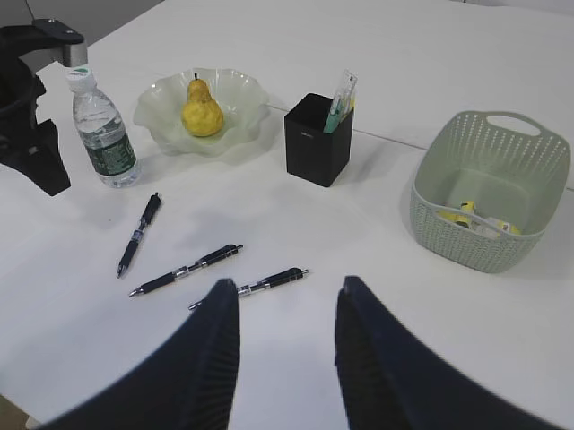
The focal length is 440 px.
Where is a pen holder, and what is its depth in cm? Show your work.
Pixel: (317, 154)
Endpoints: (312, 180), (321, 96)
Size in pixels = √((321 − 312)² + (180 − 96)²) = 84 px
Physical size ≈ 12.3 cm
Depth = focal length × physical size ÷ size in pixels = 440 × 12.3 ÷ 84 = 64.4 cm
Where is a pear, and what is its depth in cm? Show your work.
Pixel: (202, 116)
Endpoints: (187, 91), (212, 135)
Size in pixels = √((212 − 187)² + (135 − 91)²) = 51 px
Physical size ≈ 7.9 cm
Depth = focal length × physical size ÷ size in pixels = 440 × 7.9 ÷ 51 = 68.2 cm
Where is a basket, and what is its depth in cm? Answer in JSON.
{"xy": [511, 172], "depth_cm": 63.0}
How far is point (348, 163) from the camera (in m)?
0.685
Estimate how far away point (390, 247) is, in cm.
56.7
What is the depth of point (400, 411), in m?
0.063
